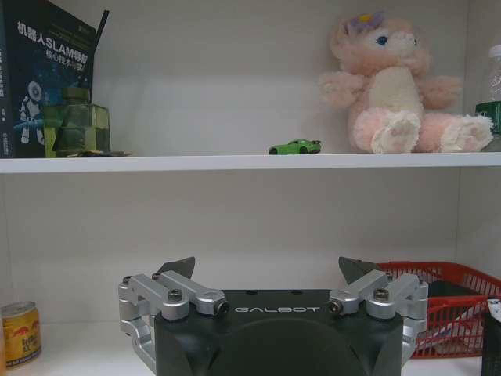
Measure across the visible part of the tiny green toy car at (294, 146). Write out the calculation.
True span ≈ 7.5 cm
Opposite edges: (271, 147), (320, 146)
Apparent span = sqrt((320 - 271)^2 + (147 - 146)^2) = 49 px
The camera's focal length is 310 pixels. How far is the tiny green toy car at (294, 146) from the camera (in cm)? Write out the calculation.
Depth = focal length * true span / apparent span = 310 * 7.5 / 49 = 47.4 cm
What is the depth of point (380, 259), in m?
0.67
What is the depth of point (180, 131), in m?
0.63
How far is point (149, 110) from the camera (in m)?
0.62
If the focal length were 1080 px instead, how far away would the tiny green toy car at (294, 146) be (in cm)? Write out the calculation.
Depth = focal length * true span / apparent span = 1080 * 7.5 / 49 = 165.3 cm
